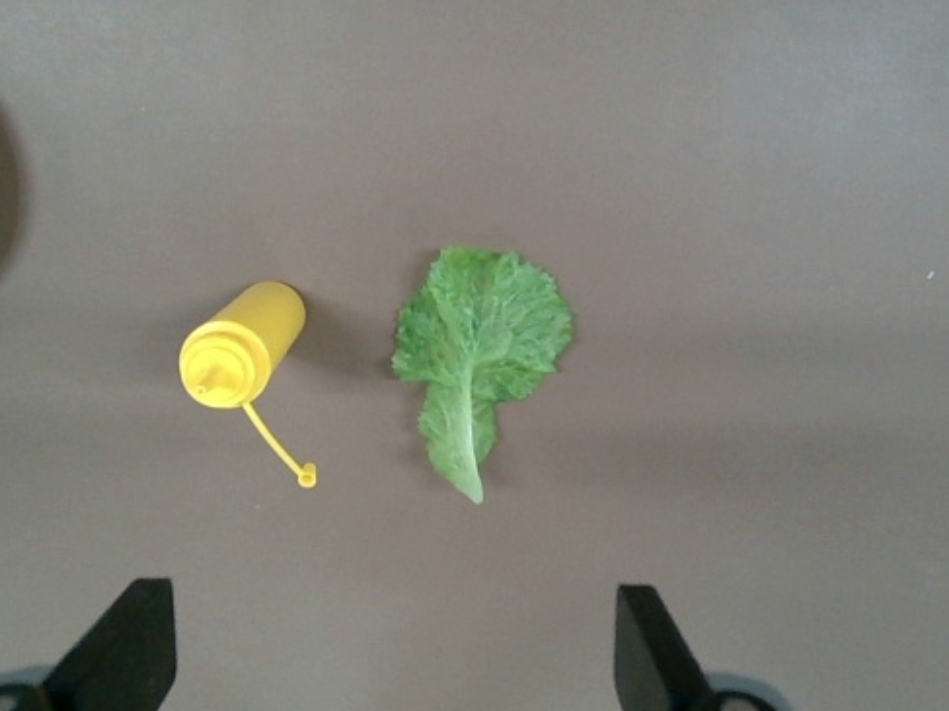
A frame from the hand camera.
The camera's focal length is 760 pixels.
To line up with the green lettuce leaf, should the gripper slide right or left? right
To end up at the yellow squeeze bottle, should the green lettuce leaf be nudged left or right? left
